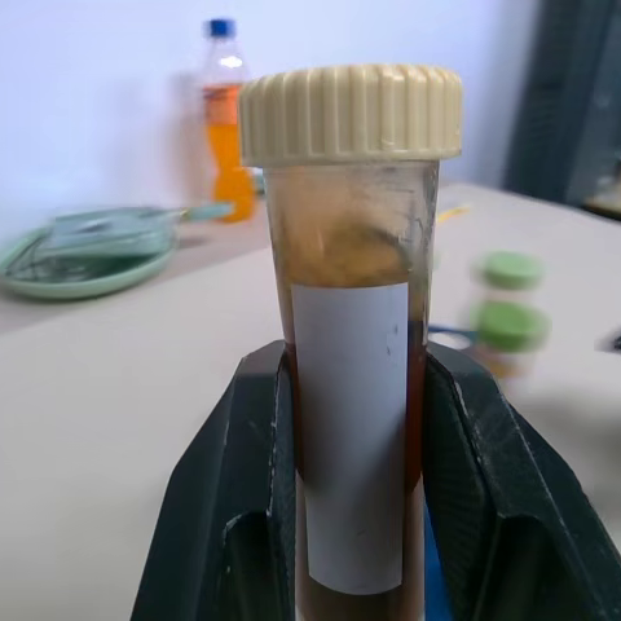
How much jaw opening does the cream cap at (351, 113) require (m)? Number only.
0.01
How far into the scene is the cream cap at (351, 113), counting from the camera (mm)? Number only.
66
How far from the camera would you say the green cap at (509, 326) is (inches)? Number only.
10
